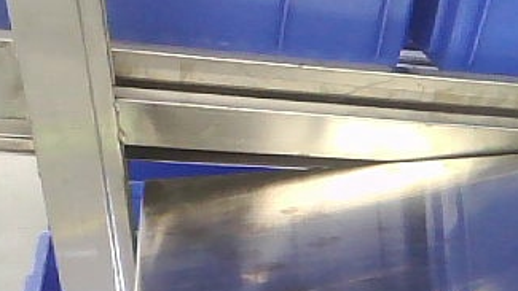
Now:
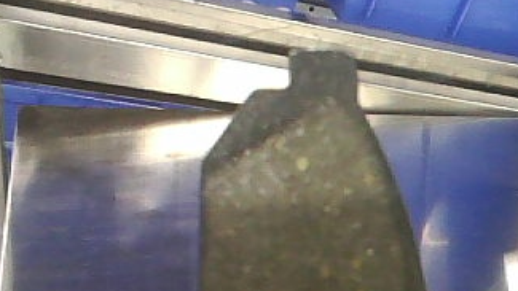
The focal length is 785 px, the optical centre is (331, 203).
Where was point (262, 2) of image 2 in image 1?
[364, 60]
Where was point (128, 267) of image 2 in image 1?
out of view
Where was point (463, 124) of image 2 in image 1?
out of view
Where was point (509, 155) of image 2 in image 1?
out of view
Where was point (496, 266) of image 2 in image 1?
out of view
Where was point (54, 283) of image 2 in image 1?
out of view
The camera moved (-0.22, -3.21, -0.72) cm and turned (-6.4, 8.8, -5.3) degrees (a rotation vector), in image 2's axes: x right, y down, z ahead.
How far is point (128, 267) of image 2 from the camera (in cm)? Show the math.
In image 1: out of view, so can't triangulate
Estimated depth: about 49.2 cm
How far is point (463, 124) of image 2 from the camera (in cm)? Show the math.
In image 1: out of view, so can't triangulate
Estimated depth: about 75.2 cm
